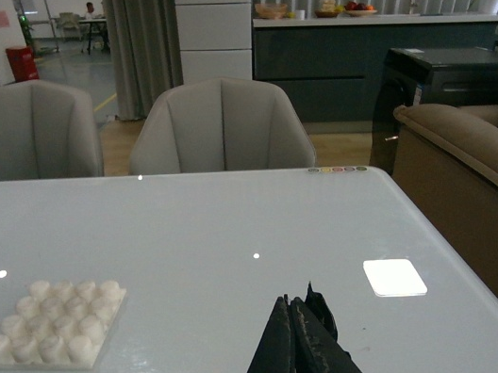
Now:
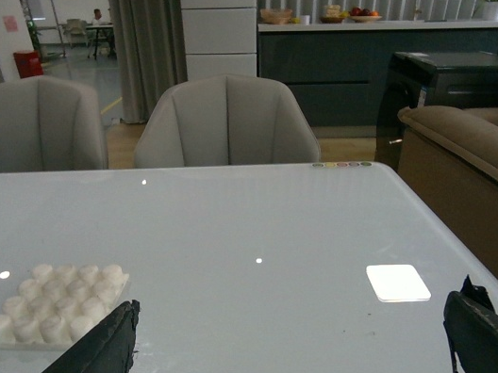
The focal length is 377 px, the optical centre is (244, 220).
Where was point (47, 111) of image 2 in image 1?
[41, 116]
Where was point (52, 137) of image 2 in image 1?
[46, 142]
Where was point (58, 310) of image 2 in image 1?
[56, 329]
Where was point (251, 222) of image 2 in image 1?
[247, 232]
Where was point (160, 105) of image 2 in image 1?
[155, 110]
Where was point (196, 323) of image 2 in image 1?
[193, 340]
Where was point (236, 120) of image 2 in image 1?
[231, 123]
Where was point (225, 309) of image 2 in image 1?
[222, 324]
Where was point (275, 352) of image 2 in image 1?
hidden
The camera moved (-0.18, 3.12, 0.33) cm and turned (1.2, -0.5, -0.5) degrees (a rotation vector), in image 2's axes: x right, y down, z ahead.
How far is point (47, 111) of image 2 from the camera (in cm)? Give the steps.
Same point in image 1: (41, 116)
Lens distortion: small
With the camera's turn undone = (41, 116) rotated by (-1.2, 0.5, 0.5) degrees = (47, 123)
Parallax in y = 123 - 111 = 12 px
Pixels from centre = 123 - 220 = -97 px
Depth = (focal length * move down - pixels from centre * move ahead) / parallax = (377 * 3.12 - (-97) * 0.33) / 12 = (1176.24 - (-32.01)) / 12 = 1208.25 / 12 = 100.7 cm
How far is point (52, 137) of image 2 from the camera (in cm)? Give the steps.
Same point in image 1: (46, 142)
Lens distortion: small
With the camera's turn undone = (46, 142) rotated by (-1.2, 0.5, 0.5) degrees = (52, 149)
Parallax in y = 149 - 137 = 12 px
Pixels from centre = 149 - 220 = -71 px
Depth = (focal length * move down - pixels from centre * move ahead) / parallax = (377 * 3.12 - (-71) * 0.33) / 12 = (1176.24 - (-23.43)) / 12 = 1199.67 / 12 = 100.0 cm
